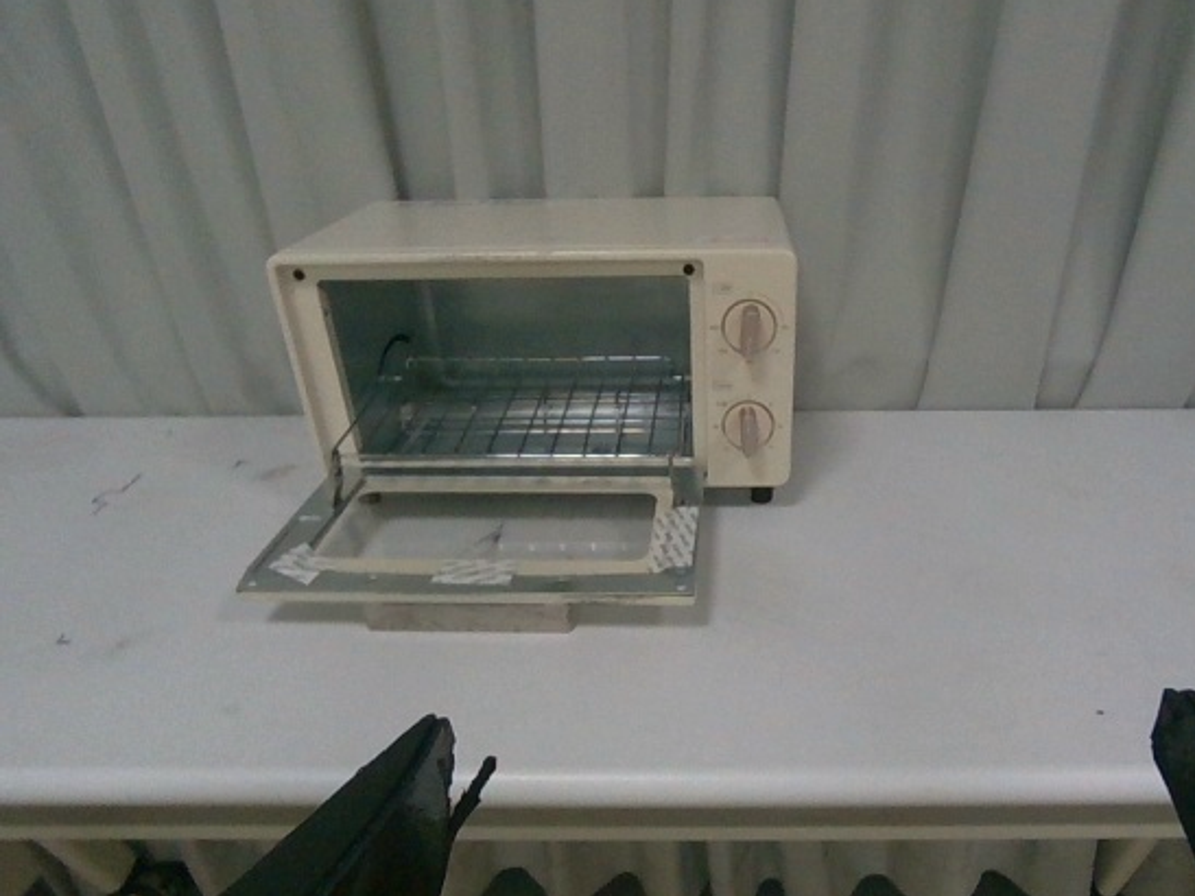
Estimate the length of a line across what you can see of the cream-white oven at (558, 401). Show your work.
Real size ≈ 34.4 cm
Endpoints: (304, 401), (791, 401)
Size in pixels = 791 − 304 = 487 px
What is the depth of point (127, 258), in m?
0.76
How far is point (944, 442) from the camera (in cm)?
79.9
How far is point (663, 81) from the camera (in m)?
0.68
